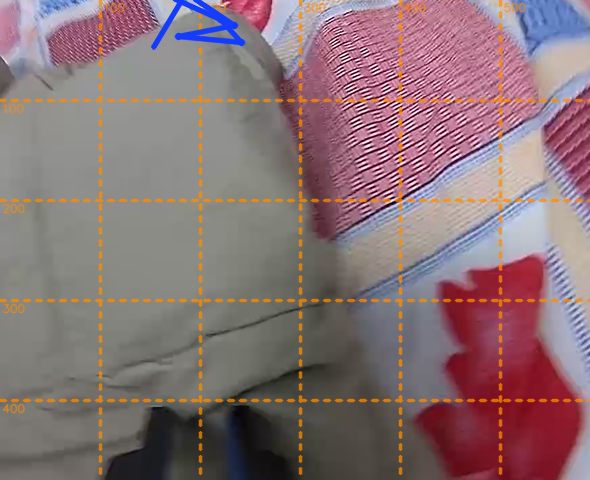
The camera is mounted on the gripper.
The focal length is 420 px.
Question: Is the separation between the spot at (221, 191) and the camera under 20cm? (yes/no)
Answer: Yes

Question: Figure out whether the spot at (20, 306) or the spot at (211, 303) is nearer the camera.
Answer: The spot at (211, 303)

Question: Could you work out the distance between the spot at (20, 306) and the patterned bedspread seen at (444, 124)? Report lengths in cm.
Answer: 18.5cm

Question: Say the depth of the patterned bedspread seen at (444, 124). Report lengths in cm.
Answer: 15.9cm

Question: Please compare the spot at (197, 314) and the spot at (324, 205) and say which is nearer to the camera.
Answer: The spot at (197, 314)

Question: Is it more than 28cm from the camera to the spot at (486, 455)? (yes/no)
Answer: No

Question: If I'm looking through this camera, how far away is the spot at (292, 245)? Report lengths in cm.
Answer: 12.1cm

